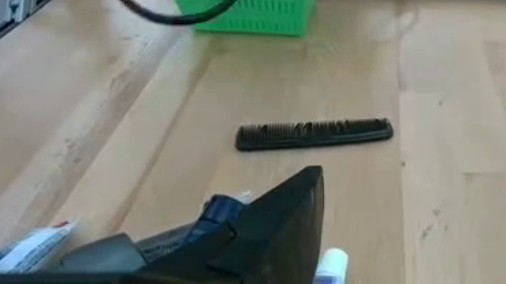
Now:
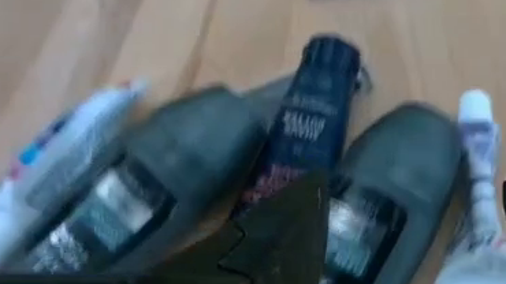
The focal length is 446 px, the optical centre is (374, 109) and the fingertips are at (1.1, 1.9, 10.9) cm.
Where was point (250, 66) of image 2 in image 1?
[170, 211]
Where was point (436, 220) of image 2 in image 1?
out of view
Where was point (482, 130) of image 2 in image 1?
out of view
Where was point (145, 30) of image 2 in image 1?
[96, 175]
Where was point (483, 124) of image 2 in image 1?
[330, 280]
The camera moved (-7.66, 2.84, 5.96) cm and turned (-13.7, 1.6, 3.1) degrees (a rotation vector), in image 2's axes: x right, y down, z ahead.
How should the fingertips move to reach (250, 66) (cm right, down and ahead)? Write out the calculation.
Same point in image 1: (170, 211)
Lens distortion: small
With the camera's turn undone = (170, 211) rotated by (13.7, -1.6, -3.1) degrees = (164, 114)
Shift in x = 164 − 250 = -86 px
Pixels from centre = 164 − 374 = -210 px
Depth = (focal length × move right − pixels from centre × move ahead) / shift = (446 × (-7.66) − (-210) × 5.96) / (-86) = (-3416.36 − (-1251.6)) / (-86) = -2164.76 / (-86) = 25.2 cm
Right of the camera = (x − centre x) × depth / focal length = (250 − 374) × 25.2 / 446 = -7.0 cm
Down from the camera = (y − centre y) × depth / focal length = (66 − 109) × 25.2 / 446 = -2.4 cm
From the fingertips = (right, down, depth) − fingertips = (-7.0, -2.4, 25.2) − (1.1, 1.9, 10.9) = (-8.1, -4.3, 14.3) cm
If I closed now, would that point be between the fingertips? no
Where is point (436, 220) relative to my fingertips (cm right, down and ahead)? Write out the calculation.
Same point in image 1: out of view, so can't triangulate
Depth ≈ 16.4 cm
Right of the camera = (x − centre x) × depth / focal length = (436 − 374) × 16.4 / 446 = 2.3 cm
Down from the camera = (y − centre y) × depth / focal length = (220 − 109) × 16.4 / 446 = 4.1 cm
From the fingertips = (right, down, depth) − fingertips = (2.3, 4.1, 16.4) − (1.1, 1.9, 10.9) = (1.2, 2.2, 5.5) cm
If I closed now, would that point be between the fingertips? no
